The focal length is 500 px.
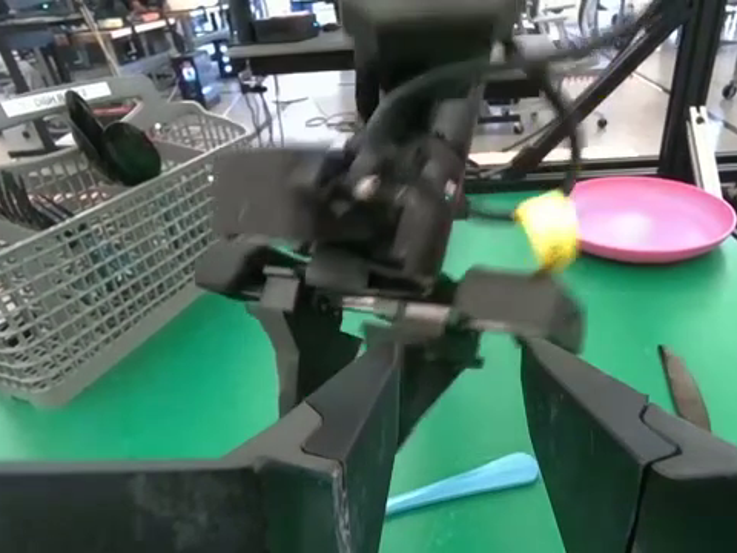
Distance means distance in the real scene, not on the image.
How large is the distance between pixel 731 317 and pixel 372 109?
0.36 m

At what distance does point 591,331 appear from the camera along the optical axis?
0.40 meters

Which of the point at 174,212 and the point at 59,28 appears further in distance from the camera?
the point at 59,28

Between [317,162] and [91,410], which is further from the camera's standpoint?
[91,410]

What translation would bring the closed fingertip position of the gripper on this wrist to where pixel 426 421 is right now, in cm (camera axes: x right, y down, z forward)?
(1.9, 8.2, 23.9)

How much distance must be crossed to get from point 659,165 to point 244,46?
988 mm

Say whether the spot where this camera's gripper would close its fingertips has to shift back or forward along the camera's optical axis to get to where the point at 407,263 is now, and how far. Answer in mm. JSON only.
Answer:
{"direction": "forward", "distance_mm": 78}

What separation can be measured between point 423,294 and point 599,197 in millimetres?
483

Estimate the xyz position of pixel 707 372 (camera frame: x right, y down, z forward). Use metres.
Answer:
(0.251, 0.071, 0.343)

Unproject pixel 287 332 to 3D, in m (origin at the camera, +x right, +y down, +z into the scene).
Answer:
(-0.035, 0.025, 0.224)

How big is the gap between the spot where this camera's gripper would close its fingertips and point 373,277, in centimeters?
9.8

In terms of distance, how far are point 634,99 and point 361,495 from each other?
448.4 centimetres

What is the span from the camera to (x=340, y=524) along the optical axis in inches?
2.33

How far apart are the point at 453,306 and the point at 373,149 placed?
0.07 meters

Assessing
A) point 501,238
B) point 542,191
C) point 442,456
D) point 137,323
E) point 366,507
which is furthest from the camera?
point 542,191

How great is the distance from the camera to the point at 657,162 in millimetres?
663

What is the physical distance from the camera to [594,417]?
68 mm

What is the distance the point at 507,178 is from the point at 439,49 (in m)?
0.52

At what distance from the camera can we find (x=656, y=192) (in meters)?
0.56

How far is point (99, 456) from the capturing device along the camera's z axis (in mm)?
363

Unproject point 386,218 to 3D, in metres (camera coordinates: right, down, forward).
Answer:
(0.007, -0.022, 0.192)

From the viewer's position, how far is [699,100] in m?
0.58

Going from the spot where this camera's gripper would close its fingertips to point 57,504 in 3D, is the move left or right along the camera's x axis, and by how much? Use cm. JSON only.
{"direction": "left", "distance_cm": 4.4}

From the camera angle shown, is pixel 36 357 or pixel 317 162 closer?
pixel 317 162

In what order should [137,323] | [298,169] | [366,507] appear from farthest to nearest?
1. [137,323]
2. [298,169]
3. [366,507]

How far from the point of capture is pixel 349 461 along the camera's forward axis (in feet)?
0.20

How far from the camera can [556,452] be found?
3.28 inches
